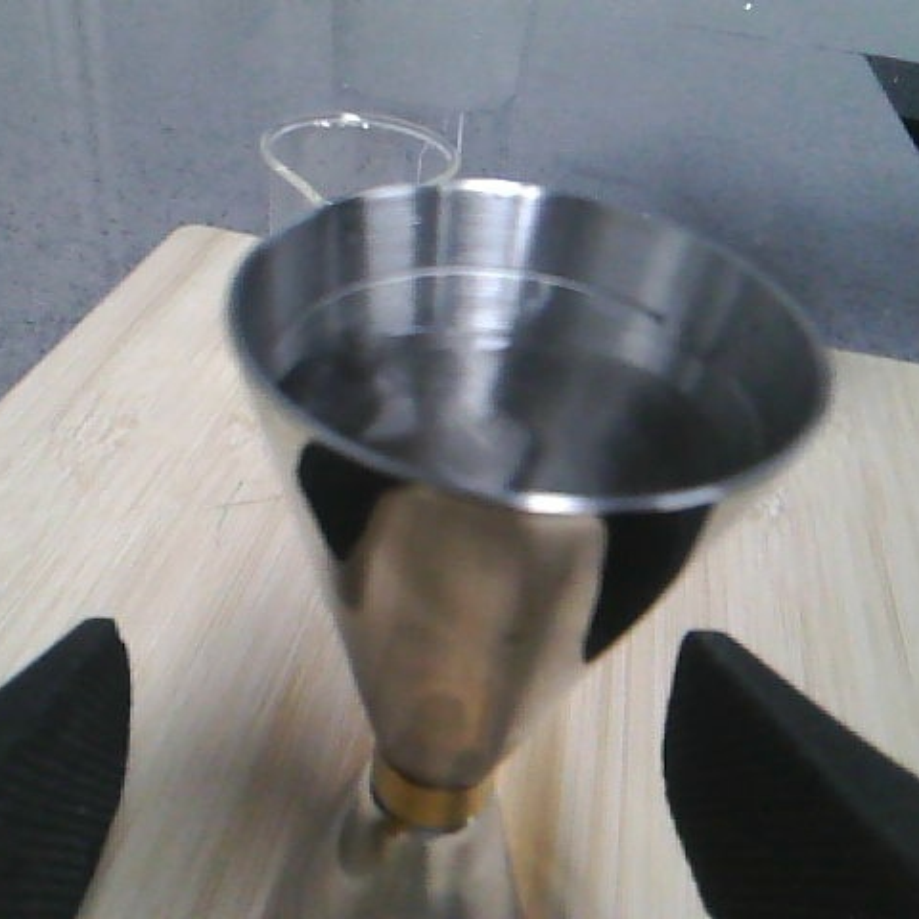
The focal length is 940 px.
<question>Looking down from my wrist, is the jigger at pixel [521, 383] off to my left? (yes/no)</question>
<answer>no</answer>
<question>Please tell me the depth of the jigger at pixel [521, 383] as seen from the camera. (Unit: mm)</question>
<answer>128mm</answer>
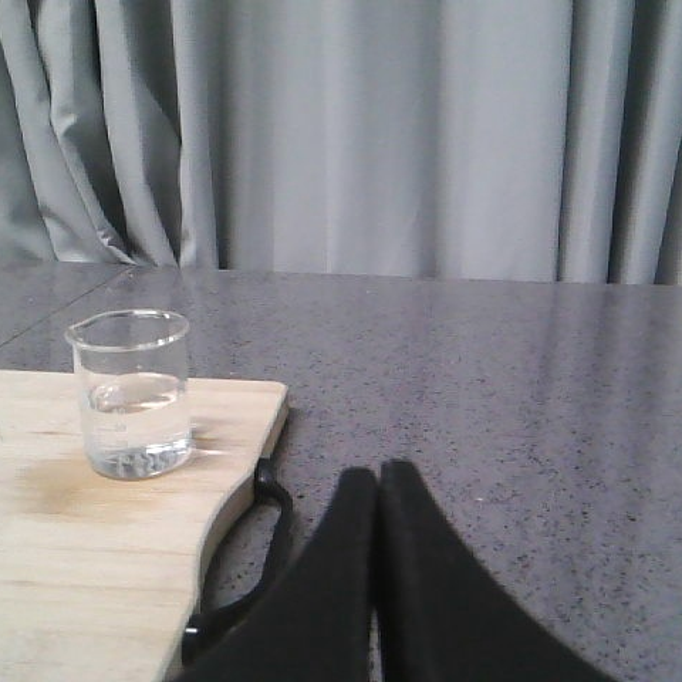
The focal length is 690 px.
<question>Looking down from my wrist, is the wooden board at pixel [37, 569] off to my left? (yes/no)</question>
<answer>yes</answer>
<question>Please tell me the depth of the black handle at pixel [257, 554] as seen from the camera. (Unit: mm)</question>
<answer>277mm</answer>
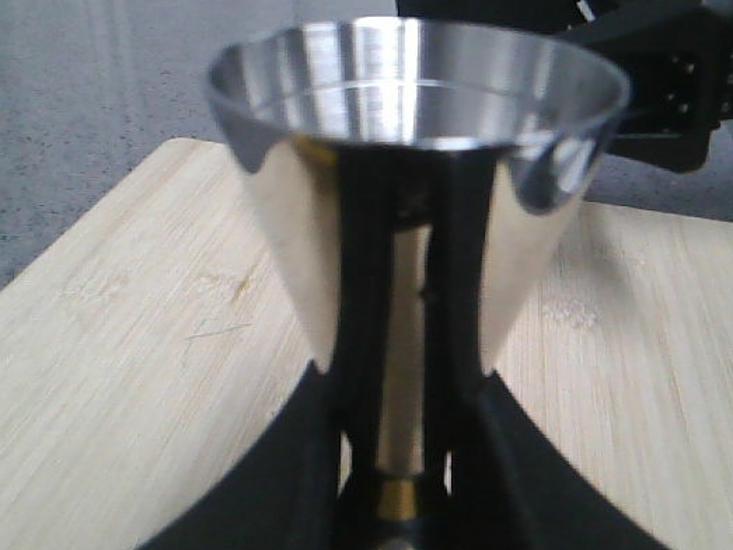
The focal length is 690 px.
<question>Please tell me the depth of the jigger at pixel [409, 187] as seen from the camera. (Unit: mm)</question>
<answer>62mm</answer>
